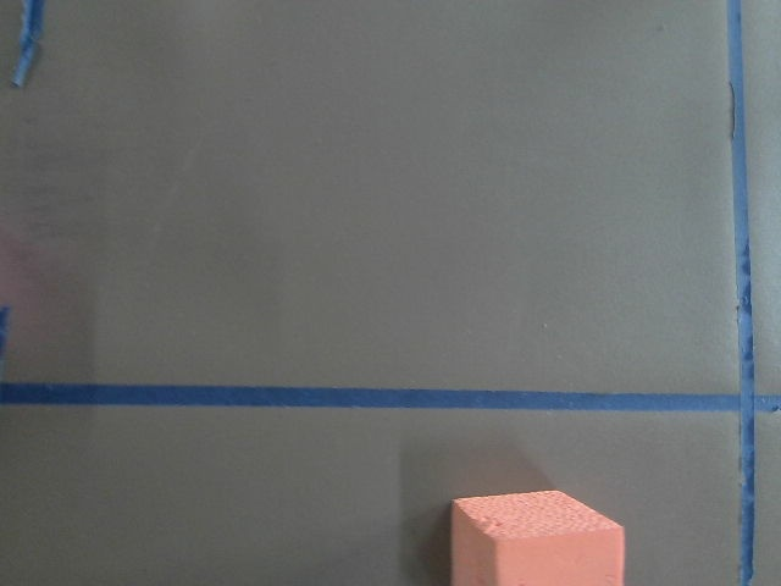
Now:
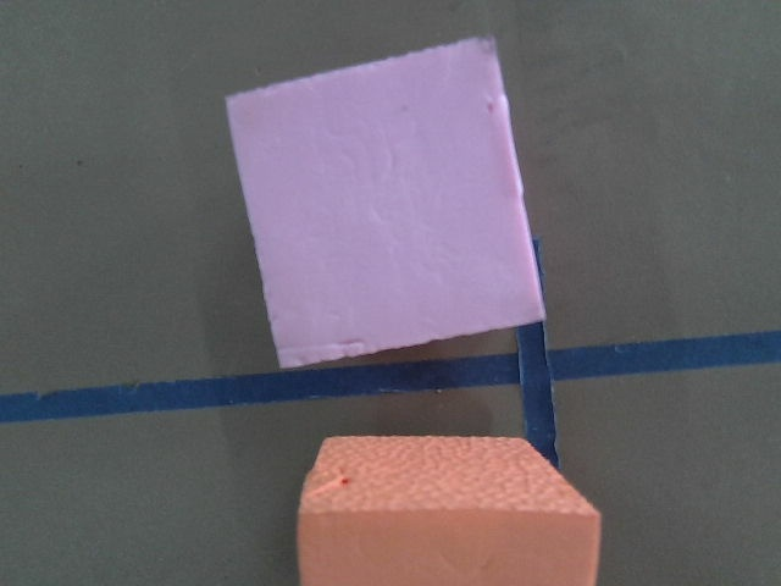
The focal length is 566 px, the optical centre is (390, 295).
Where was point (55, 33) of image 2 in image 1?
out of view
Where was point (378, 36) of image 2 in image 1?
out of view
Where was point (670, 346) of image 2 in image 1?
[97, 389]
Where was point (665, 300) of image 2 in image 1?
[99, 358]
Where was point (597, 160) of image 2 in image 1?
[67, 260]
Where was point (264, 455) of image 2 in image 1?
out of view
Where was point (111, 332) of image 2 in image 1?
out of view
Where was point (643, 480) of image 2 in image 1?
[63, 480]
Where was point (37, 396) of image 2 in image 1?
out of view
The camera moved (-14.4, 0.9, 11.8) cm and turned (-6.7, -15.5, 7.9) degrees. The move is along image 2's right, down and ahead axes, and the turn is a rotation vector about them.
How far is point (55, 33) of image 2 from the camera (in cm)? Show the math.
Same point in image 1: out of view, so can't triangulate
Estimated depth ≈ 19.0 cm
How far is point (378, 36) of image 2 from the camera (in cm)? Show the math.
Same point in image 1: out of view, so can't triangulate
Estimated depth ≈ 18.1 cm
